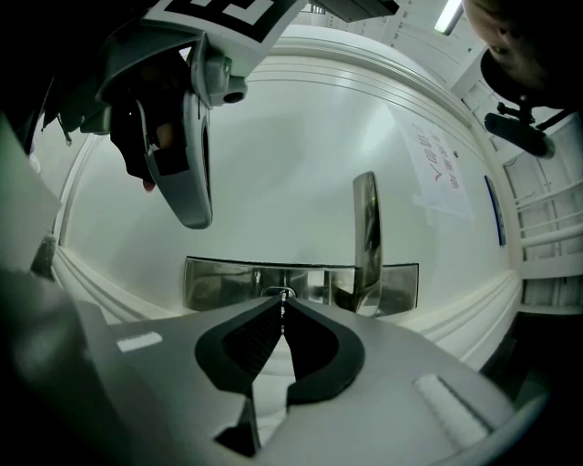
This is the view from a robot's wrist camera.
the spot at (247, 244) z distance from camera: 0.171 m
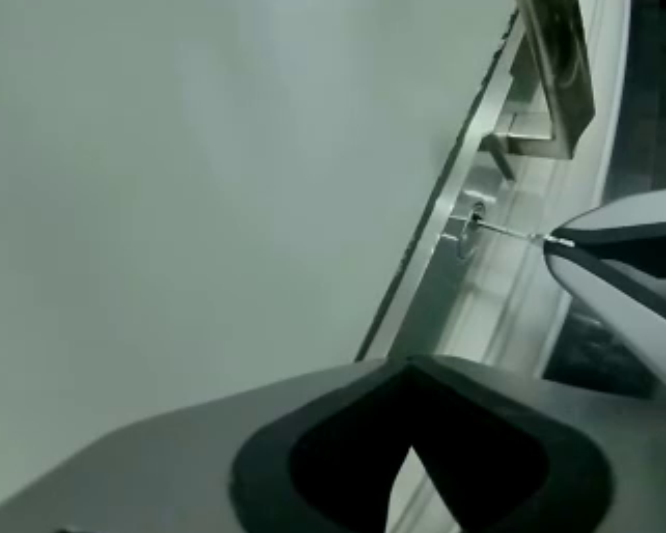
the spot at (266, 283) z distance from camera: 0.124 m
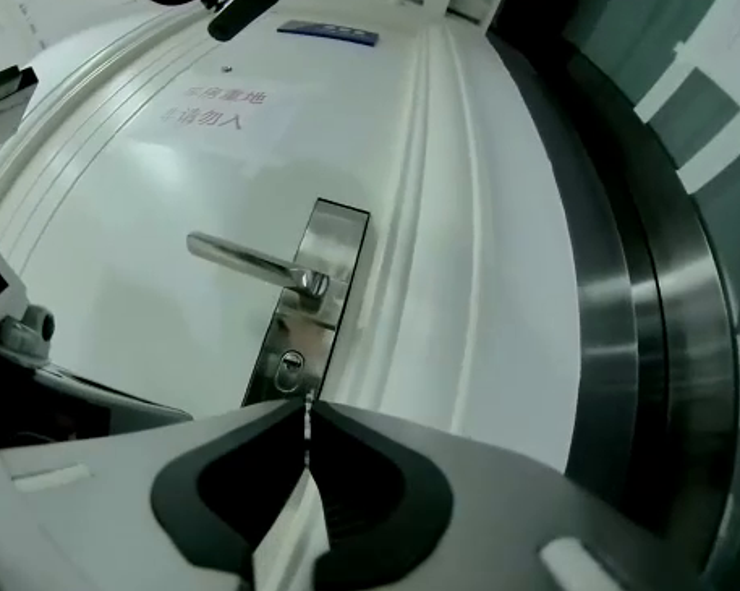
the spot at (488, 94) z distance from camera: 0.464 m
